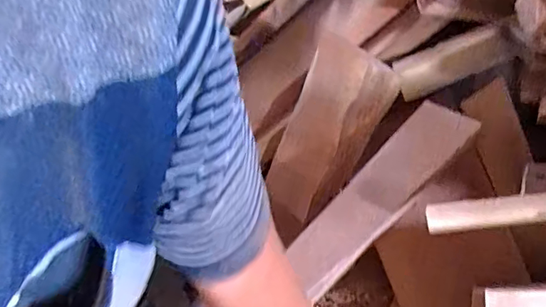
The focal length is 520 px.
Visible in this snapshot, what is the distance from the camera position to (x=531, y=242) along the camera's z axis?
1.000m

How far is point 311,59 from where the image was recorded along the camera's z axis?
118.5 centimetres

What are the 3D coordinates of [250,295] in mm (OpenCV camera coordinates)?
(-14, 102, 372)

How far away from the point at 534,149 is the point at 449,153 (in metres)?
0.269

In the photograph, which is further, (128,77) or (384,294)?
(384,294)

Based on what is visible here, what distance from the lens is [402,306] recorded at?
1.172 metres

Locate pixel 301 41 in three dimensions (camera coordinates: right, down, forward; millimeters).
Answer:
(72, -257, 1230)

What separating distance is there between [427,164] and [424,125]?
0.084 meters

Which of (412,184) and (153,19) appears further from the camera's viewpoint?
(412,184)

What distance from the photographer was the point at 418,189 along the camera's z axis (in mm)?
1037

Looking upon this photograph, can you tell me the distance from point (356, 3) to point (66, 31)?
1.016 m

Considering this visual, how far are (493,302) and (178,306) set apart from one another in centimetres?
60.8

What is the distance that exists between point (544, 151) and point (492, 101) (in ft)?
0.570

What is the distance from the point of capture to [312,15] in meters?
1.214

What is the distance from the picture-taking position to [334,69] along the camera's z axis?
114.2 centimetres

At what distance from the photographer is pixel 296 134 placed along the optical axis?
1269 millimetres

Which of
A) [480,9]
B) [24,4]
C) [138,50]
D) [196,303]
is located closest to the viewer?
[24,4]

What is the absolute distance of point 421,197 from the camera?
1171 mm

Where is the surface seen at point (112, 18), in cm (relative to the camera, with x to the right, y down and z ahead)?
(-5.8, -5.0, 21.5)

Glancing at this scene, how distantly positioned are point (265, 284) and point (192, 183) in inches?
5.02

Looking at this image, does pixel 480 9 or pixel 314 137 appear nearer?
pixel 480 9

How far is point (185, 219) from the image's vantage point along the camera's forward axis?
11.44 inches

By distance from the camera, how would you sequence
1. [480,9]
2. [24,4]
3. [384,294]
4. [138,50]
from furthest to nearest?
1. [384,294]
2. [480,9]
3. [138,50]
4. [24,4]
